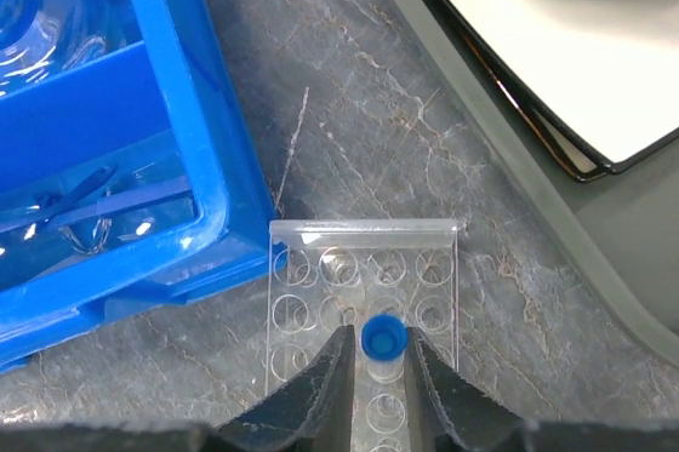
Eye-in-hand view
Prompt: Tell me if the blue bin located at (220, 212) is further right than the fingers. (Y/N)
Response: N

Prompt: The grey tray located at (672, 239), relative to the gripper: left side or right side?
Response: Right, that's it.

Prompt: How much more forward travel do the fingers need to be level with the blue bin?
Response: Something like 24 mm.

